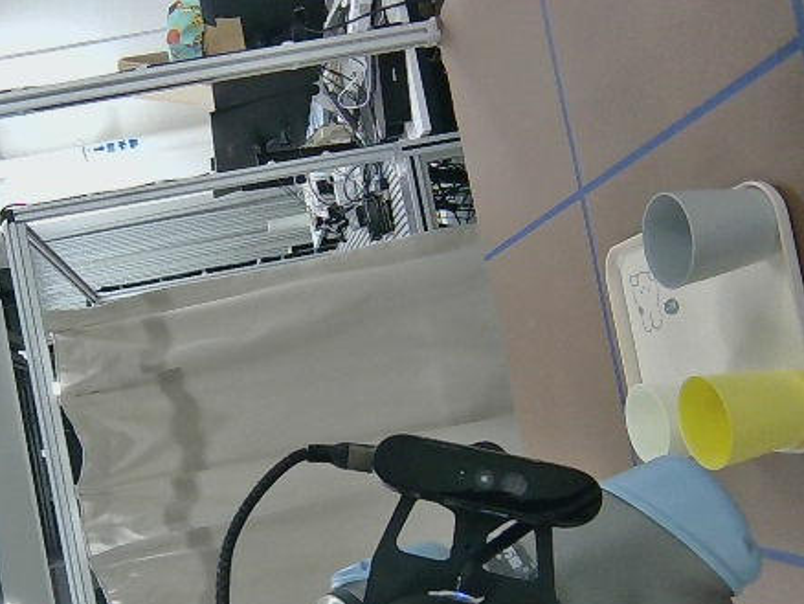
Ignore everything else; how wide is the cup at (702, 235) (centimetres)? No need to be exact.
The true width of the cup at (702, 235) is 7 centimetres.
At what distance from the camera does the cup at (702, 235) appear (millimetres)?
The camera is separated from the cup at (702, 235) by 638 millimetres.
